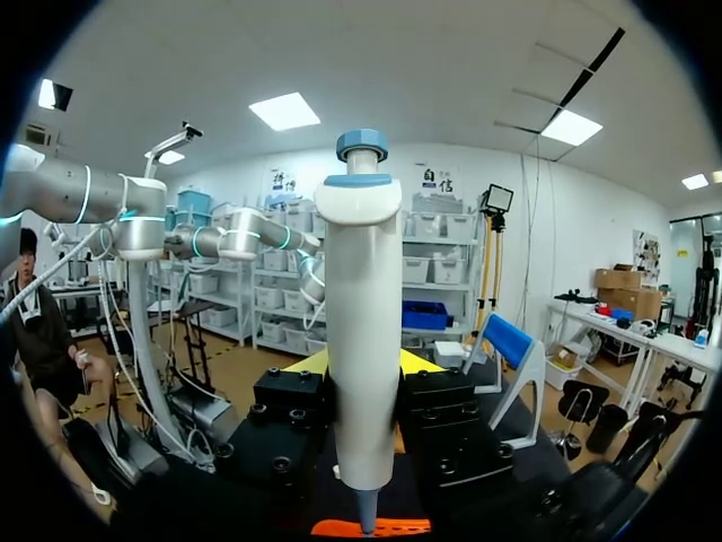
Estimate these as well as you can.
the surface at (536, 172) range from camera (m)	2.36
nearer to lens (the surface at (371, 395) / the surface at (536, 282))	surface at (371, 395)
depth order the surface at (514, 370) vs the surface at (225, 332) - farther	surface at (225, 332)
